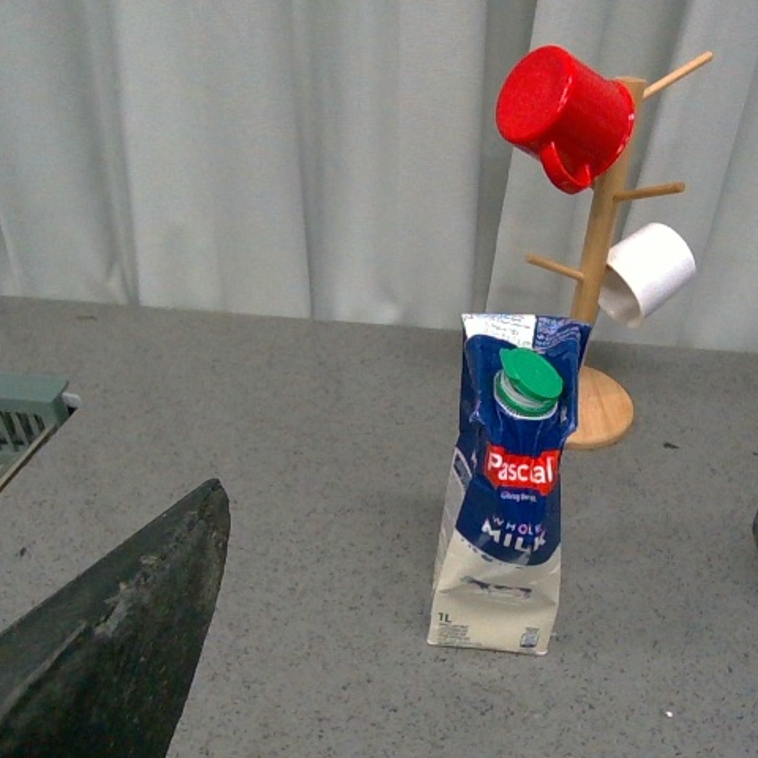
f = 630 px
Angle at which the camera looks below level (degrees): 33
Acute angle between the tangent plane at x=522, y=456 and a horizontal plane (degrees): 52
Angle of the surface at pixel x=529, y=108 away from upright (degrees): 24
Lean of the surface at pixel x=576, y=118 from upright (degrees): 4
